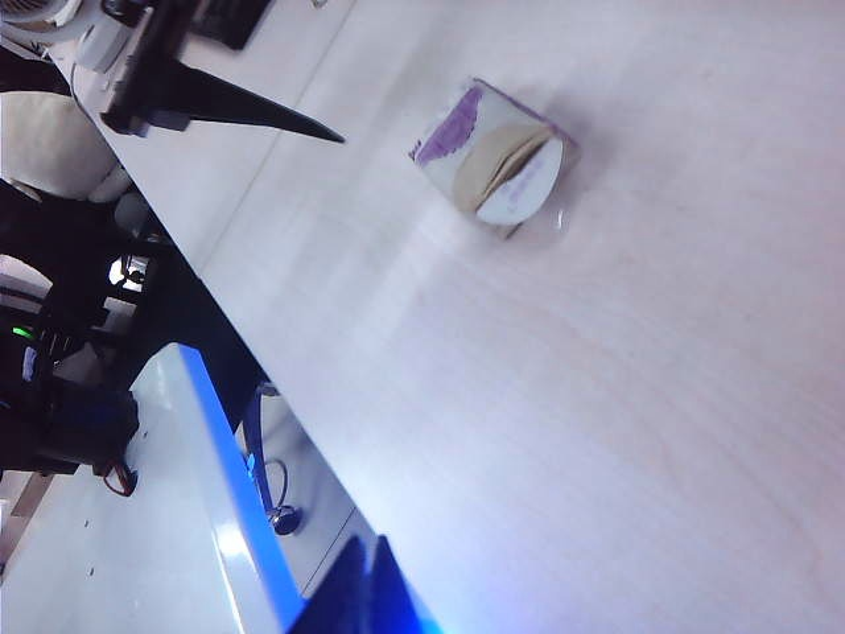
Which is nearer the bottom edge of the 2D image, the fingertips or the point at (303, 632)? the point at (303, 632)
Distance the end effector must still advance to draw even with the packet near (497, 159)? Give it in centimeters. 19.9 centimeters
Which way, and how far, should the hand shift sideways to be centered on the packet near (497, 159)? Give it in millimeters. 34 millimeters to the right
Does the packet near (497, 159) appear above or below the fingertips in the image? above
